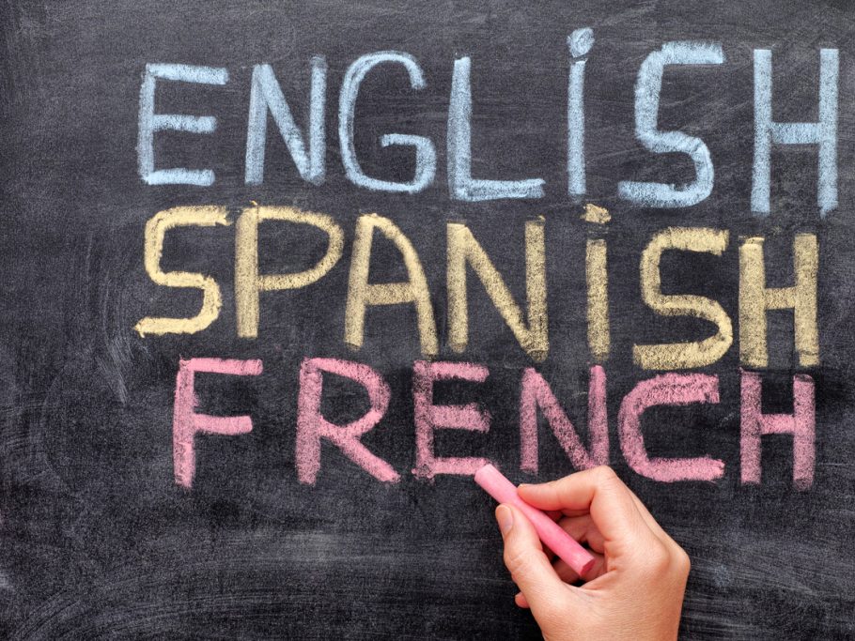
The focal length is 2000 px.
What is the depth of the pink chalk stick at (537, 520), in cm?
104.5
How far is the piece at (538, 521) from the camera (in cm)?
104.5
